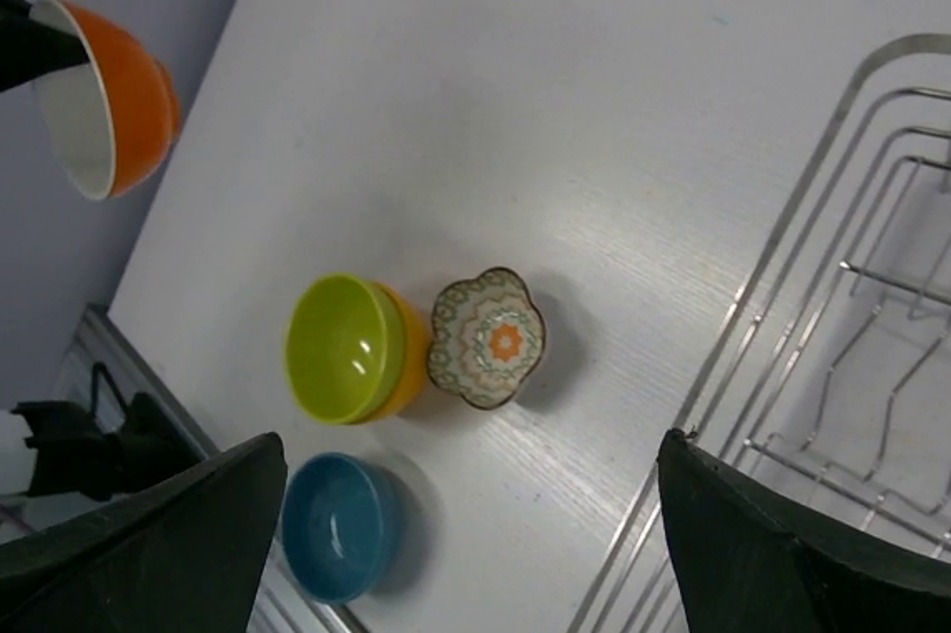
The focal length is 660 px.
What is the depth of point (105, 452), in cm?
61.4
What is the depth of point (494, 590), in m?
0.47
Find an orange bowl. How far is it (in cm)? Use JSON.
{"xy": [110, 107], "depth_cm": 36.9}
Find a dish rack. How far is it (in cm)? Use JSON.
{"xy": [853, 381], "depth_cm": 35.7}
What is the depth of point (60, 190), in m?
0.77
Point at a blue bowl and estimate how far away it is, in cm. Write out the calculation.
Pixel: (339, 504)
Opposite edges: (341, 454), (341, 602)
Span in pixels = 602 - 454 = 148 px
True span ≈ 11.5 cm
Depth = focal length * true span / span in pixels = 660 * 11.5 / 148 = 51.3 cm
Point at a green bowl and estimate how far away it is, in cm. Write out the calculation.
Pixel: (348, 329)
Opposite edges: (345, 274), (345, 422)
Span in pixels = 422 - 274 = 148 px
True span ≈ 11.1 cm
Depth = focal length * true span / span in pixels = 660 * 11.1 / 148 = 49.5 cm
